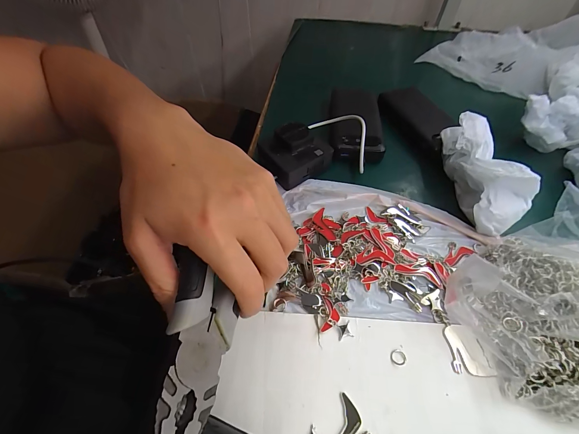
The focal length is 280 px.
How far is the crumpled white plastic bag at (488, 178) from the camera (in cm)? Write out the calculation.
Edge pixels: (441, 132), (520, 218)
Actual size ≈ 13.8 cm
Apparent size = √((520 − 441)² + (218 − 132)²) = 117 px
Distance = focal length × actual size / apparent size = 280 × 13.8 / 117 = 33.0 cm
